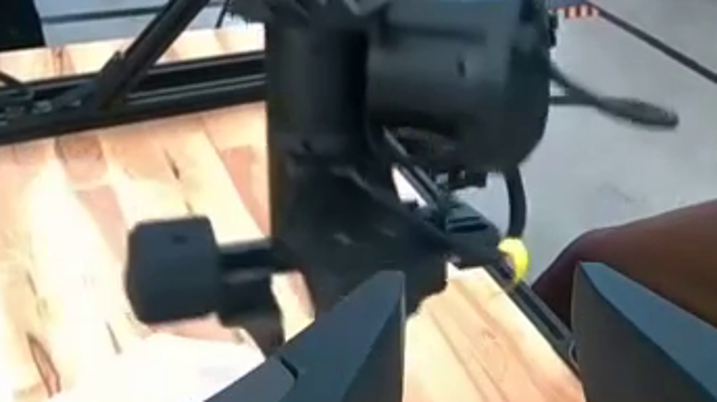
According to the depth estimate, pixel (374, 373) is 7.4 cm from the camera.
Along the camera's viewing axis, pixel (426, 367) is 44.2 cm out.
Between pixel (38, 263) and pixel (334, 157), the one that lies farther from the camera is pixel (38, 263).
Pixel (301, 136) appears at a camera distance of 30.4 cm.
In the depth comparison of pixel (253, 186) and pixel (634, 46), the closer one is pixel (253, 186).
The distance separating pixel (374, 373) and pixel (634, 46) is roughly 271.9 cm.
